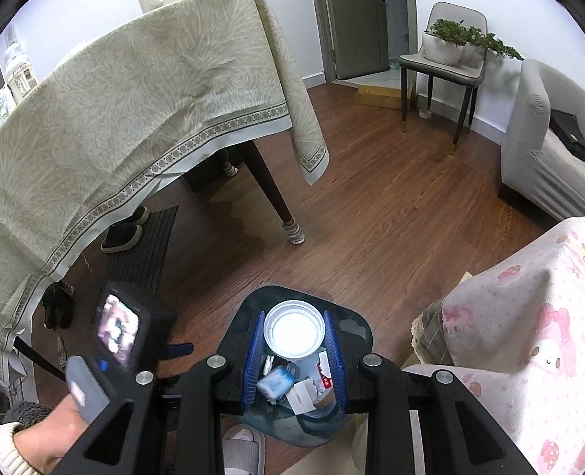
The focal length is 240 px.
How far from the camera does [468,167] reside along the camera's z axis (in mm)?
915

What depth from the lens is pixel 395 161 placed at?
99.4 centimetres

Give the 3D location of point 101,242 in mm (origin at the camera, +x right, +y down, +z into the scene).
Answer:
(-1040, 11, 1027)

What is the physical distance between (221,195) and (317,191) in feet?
1.37

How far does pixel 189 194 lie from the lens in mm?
1092

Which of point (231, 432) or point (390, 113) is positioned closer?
point (231, 432)

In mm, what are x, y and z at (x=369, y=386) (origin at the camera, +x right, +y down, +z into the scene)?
(24, 46, 62)

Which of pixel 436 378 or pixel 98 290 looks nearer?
pixel 436 378

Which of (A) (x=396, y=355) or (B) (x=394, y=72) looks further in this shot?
(B) (x=394, y=72)

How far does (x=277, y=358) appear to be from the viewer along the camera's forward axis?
516mm

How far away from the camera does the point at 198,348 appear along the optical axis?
62.3cm

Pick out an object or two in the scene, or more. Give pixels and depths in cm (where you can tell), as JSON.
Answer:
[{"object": "bin", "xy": [359, 331]}, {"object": "cloth-covered table", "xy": [135, 103], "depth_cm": 25.3}, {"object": "round white plastic cup", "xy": [294, 333], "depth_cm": 12.0}, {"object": "tissue pack", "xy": [274, 382], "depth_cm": 47.2}]

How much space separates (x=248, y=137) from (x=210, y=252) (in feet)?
1.78

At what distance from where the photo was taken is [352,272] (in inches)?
27.58

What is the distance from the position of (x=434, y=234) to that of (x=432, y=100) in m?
1.14

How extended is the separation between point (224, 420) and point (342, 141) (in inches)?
49.05

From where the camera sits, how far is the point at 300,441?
0.25 meters

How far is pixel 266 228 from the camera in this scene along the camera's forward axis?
33.99 inches
